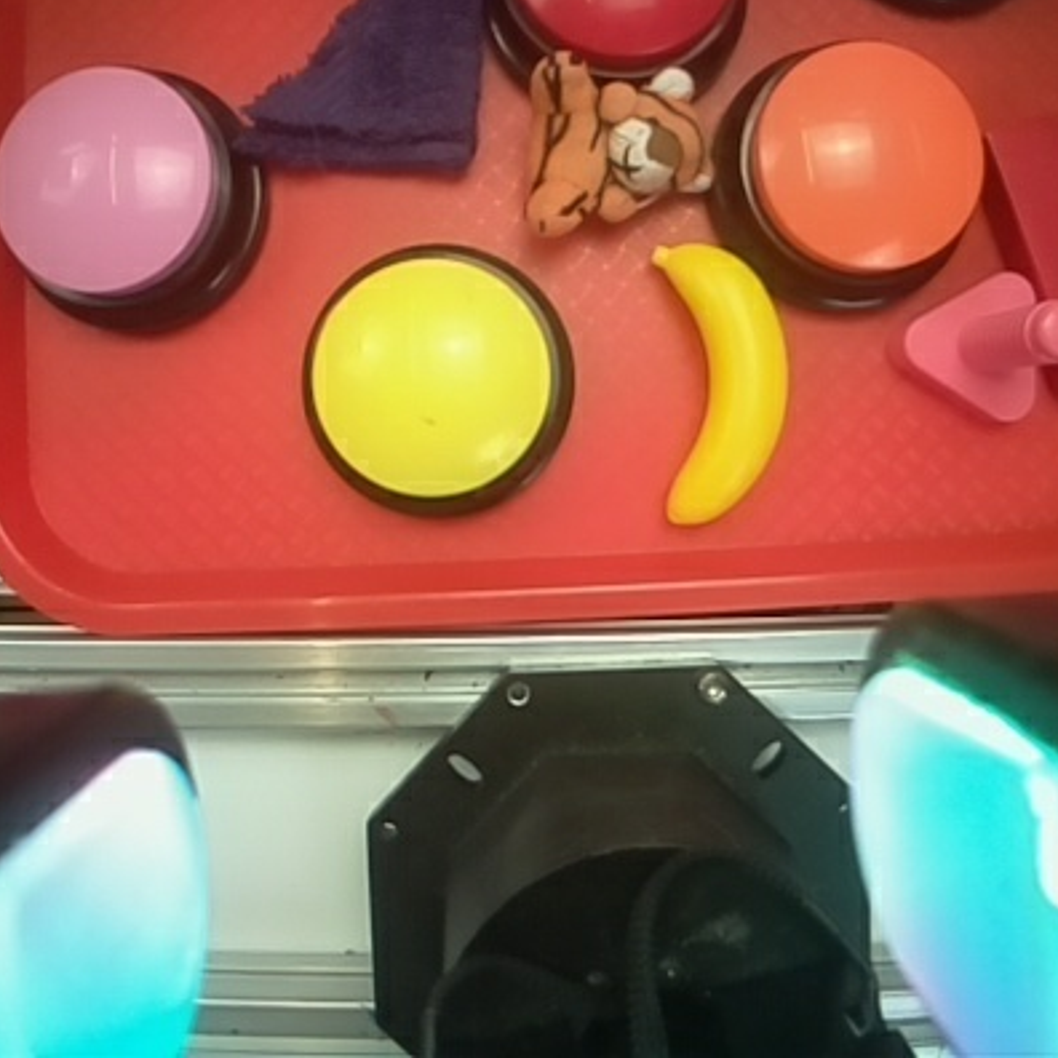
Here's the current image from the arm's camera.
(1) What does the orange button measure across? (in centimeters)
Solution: Around 7.6 cm.
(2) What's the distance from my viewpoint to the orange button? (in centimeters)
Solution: Around 25.9 cm.
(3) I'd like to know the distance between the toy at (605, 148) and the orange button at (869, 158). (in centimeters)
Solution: Around 7.9 cm.
